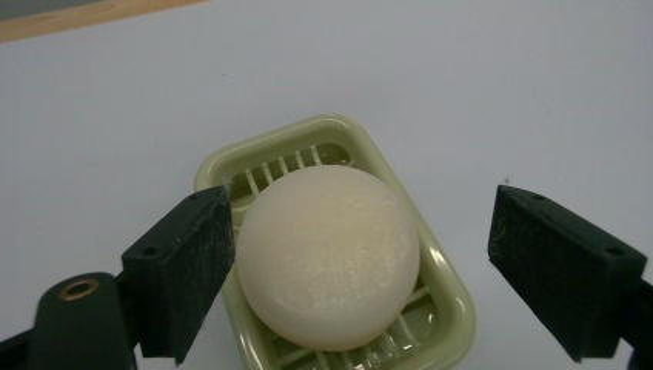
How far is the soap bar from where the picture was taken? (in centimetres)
~11.5 cm
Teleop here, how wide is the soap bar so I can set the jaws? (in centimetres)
~6.4 cm
